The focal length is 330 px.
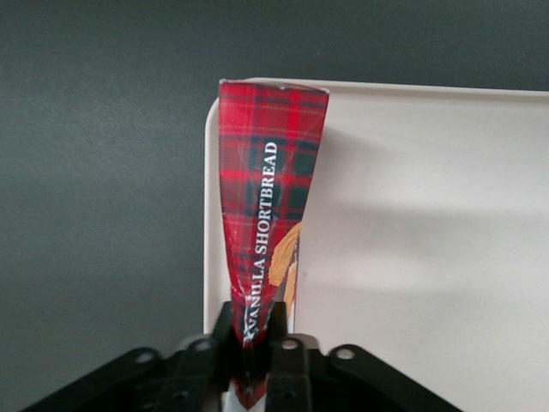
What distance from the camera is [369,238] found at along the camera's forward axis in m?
0.231

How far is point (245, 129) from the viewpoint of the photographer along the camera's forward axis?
0.119 m

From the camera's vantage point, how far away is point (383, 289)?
237 millimetres

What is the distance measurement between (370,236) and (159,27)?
0.644 ft

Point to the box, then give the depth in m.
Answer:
(266,197), 0.120 m

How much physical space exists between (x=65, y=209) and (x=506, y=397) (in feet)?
1.148

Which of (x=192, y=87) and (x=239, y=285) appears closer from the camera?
(x=239, y=285)

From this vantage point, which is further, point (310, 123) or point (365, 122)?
point (365, 122)

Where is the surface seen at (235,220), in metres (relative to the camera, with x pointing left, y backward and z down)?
(0.015, -0.122, 0.004)

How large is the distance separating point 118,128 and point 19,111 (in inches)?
2.59

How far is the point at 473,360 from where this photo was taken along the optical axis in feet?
0.806

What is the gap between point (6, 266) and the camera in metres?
0.233

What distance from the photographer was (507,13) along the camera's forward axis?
8.50 inches

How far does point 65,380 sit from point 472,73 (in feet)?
1.181

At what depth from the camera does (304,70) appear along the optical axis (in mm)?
218

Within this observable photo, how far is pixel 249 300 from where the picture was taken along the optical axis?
12.2 cm

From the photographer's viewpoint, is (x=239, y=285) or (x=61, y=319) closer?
(x=239, y=285)

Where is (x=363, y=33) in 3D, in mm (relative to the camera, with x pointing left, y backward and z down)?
(-56, -216, -116)
